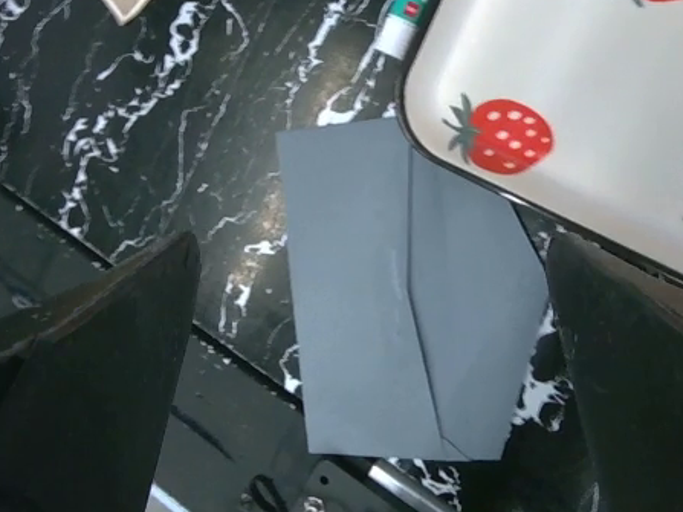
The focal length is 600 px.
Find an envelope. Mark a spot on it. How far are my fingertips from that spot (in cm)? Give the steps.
Where the fingertips would meet: at (371, 245), depth ≈ 14.9 cm
Envelope: at (419, 281), depth ≈ 38.1 cm
Forward = object depth - fingertip depth = 38.1 - 14.9 = 23.2 cm
Right of the fingertips ≈ 2.7 cm
Down from the fingertips ≈ 5.4 cm
Straight-line distance = √(forward² + right² + down²) = √(23.2² + 2.7² + 5.4²) = 24.0 cm
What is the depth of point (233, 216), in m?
0.42
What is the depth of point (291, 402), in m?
0.41
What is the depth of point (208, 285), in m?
0.43
